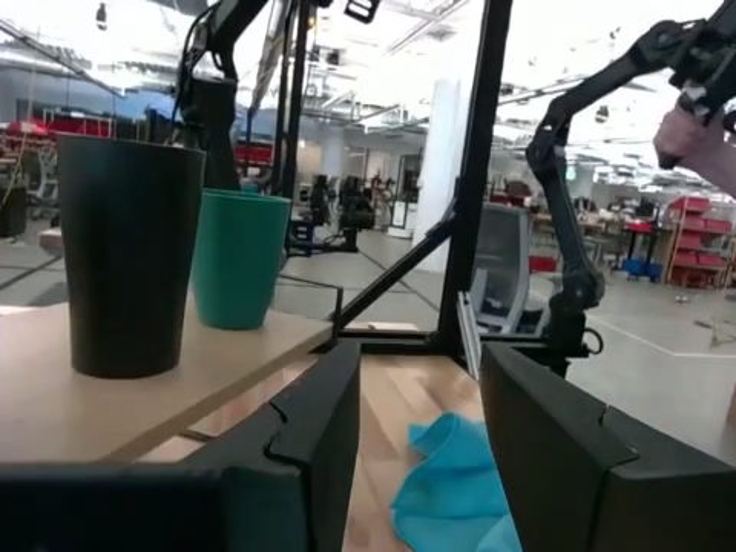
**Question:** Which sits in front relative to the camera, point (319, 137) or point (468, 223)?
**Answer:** point (468, 223)

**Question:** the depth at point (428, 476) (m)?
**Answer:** 0.40

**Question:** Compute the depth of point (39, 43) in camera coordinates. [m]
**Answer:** 5.02

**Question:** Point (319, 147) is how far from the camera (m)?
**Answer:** 5.34

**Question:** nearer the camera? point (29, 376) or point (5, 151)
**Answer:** point (29, 376)

